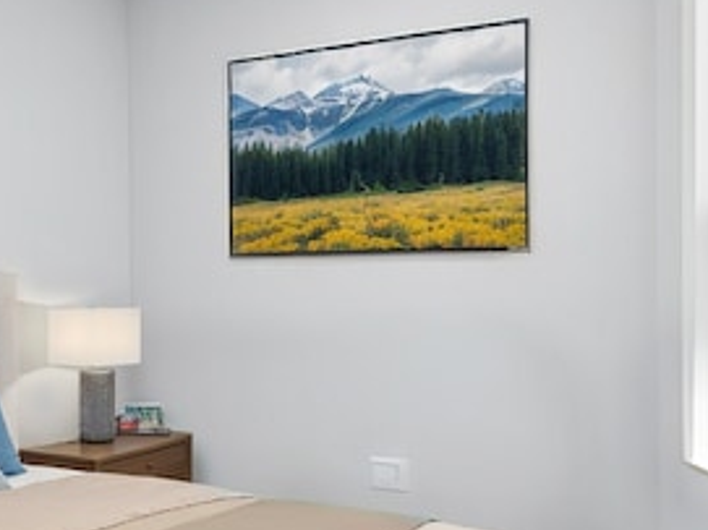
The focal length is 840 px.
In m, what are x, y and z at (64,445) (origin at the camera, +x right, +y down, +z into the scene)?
(-1.21, 0.77, 3.67)

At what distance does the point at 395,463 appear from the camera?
356 centimetres

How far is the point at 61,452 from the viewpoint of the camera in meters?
3.44

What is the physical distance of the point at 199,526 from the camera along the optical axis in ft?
7.47

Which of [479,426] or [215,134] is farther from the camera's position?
[215,134]

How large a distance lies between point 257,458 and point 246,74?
176 centimetres

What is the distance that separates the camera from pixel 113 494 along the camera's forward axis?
2558 millimetres

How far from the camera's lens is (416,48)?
141 inches

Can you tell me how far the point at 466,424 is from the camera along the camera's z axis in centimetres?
342

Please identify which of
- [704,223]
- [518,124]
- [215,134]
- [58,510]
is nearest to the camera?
[58,510]

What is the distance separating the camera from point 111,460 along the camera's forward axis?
337 cm

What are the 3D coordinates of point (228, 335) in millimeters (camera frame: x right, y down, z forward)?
(-567, 333, 3980)

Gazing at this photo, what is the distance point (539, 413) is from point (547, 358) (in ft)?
0.73

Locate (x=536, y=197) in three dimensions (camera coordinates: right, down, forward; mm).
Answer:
(731, -266, 3305)

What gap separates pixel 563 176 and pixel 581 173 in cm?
7

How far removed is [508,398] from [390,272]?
0.73m

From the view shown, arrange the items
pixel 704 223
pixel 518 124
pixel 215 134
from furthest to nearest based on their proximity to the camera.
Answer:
pixel 215 134, pixel 518 124, pixel 704 223

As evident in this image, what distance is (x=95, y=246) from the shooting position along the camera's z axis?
13.3ft

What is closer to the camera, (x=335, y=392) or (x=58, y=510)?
(x=58, y=510)

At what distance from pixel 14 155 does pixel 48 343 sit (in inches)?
31.3

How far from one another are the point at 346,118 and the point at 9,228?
1.46m

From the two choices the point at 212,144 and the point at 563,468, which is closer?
the point at 563,468

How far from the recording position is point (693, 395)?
108 inches
